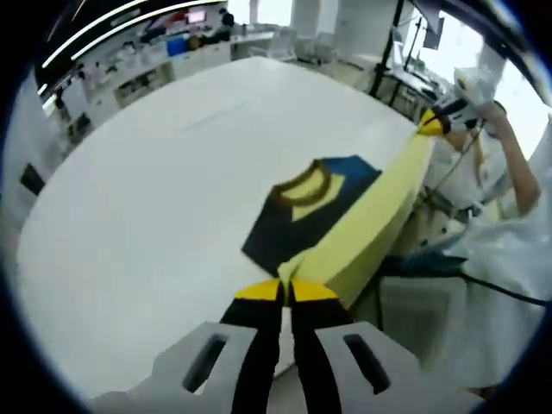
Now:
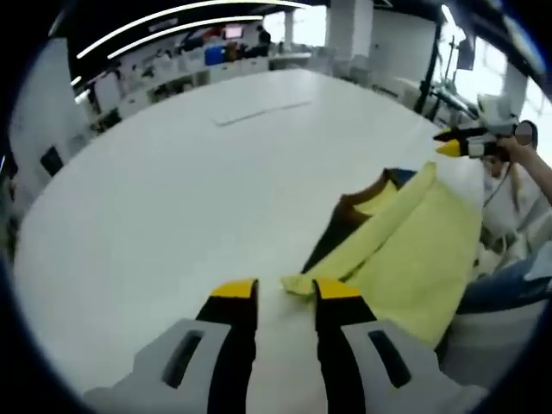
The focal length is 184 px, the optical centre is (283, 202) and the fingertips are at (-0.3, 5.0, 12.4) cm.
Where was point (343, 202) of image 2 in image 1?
[274, 191]
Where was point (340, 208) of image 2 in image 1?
[271, 196]
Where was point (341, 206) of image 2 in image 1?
[273, 195]
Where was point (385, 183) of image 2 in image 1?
[312, 171]
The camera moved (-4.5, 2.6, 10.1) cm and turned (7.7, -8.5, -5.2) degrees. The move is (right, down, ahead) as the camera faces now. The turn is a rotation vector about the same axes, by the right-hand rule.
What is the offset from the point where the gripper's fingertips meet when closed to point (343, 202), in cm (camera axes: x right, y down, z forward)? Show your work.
In image 1: (274, 191)
Lens distortion: small
With the camera's turn undone = (274, 191) rotated by (-7.7, 8.5, 5.2) degrees = (301, 216)
Shift in x = 301 − 343 = -42 px
Pixels from centre = 301 − 283 = 18 px
Depth = (focal length × move right − pixels from centre × move ahead) ÷ shift = (184 × (-4.5) − 18 × 10.1) ÷ (-42) = (-828 − 181.8) ÷ (-42) = -1009.8 ÷ (-42) = 24.0 cm
Right of the camera ≈ 8.2 cm
Down from the camera ≈ -0.1 cm
From the fingertips = (right, down, depth) − fingertips = (8.2, -0.1, 24.0) − (-0.3, 5.0, 12.4) = (8.5, -5.1, 11.6) cm
Between the fingers? no
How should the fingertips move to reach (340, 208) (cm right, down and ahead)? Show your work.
In image 1: (271, 196)
Lens distortion: small
With the camera's turn undone = (271, 196) rotated by (-7.7, 8.5, 5.2) degrees = (298, 221)
Shift in x = 298 − 340 = -42 px
Pixels from centre = 298 − 283 = 15 px
Depth = (focal length × move right − pixels from centre × move ahead) ÷ shift = (184 × (-4.5) − 15 × 10.1) ÷ (-42) = (-828 − 151.5) ÷ (-42) = -979.5 ÷ (-42) = 23.3 cm
Right of the camera ≈ 7.5 cm
Down from the camera ≈ 0.7 cm
From the fingertips = (right, down, depth) − fingertips = (7.5, 0.7, 23.3) − (-0.3, 5.0, 12.4) = (7.8, -4.3, 10.9) cm
Between the fingers? no
